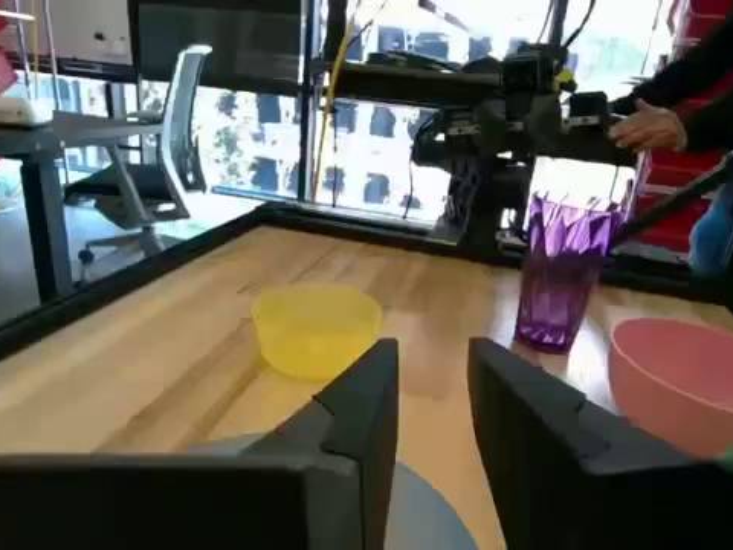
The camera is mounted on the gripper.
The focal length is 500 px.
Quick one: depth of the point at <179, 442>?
13.7in

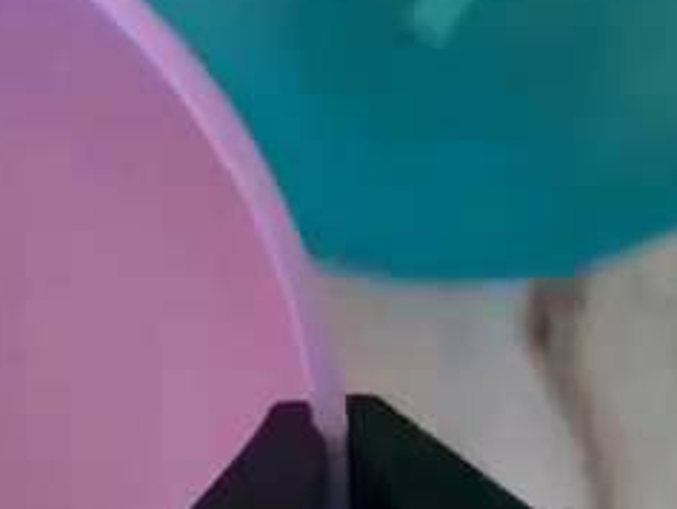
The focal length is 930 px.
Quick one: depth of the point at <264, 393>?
4.7in

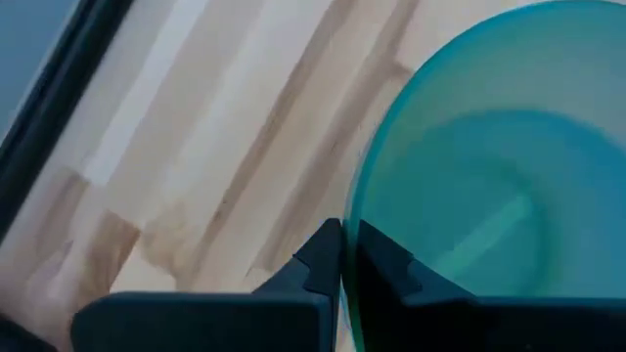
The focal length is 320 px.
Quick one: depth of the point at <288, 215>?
9.3in

